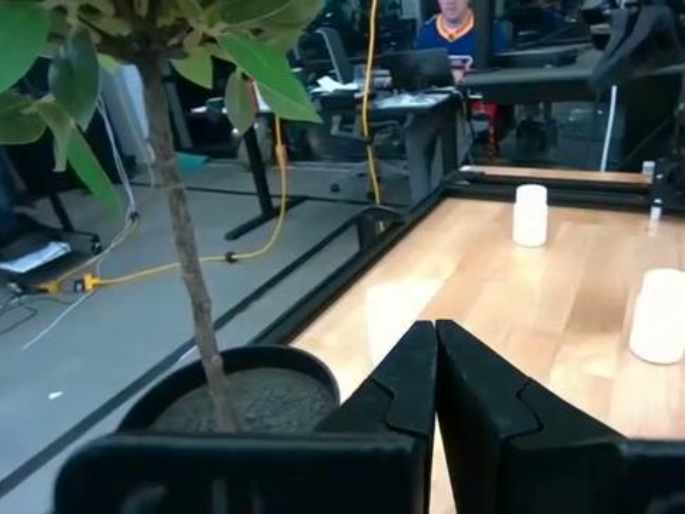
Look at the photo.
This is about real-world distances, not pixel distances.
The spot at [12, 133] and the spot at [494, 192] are 0.64 meters apart.
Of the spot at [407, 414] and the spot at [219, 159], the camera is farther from the spot at [219, 159].
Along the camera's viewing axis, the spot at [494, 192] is 0.69 meters out.
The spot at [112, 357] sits 1.84 meters from the camera.
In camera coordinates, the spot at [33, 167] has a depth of 3.21 meters.
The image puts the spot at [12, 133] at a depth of 0.16 meters.
